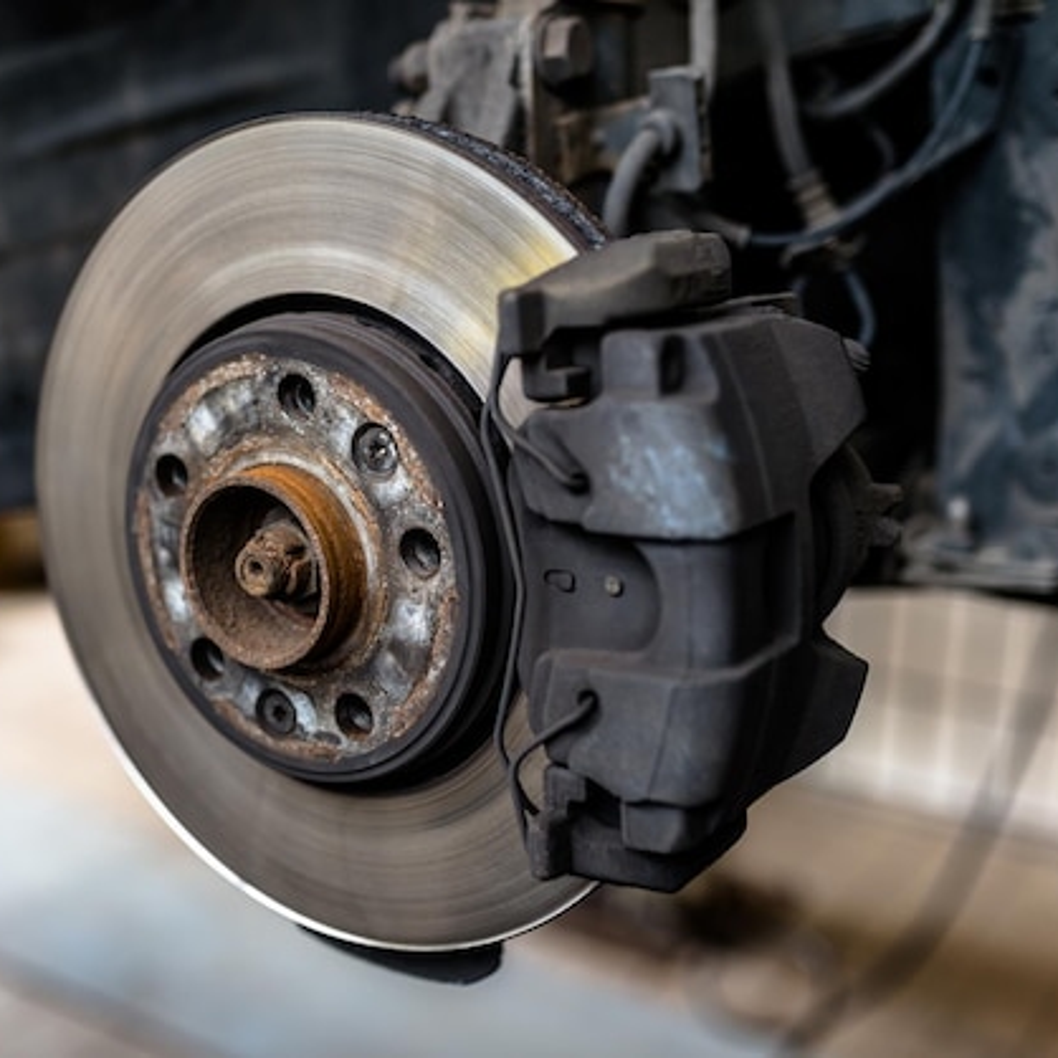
Would you say the rusty wheel hub at (320, 545) lies more than 50 centimeters from where the camera is? yes
Which is nearer to the camera, would you say: the spot at (256, 143) or the spot at (591, 722)? the spot at (591, 722)
Work out how far the black brake caliper at (677, 553) is from the camera's viewpoint. In cm, please. about 76.2 centimeters
Estimate depth: the brake disc. In cm, please. about 85.5 centimeters
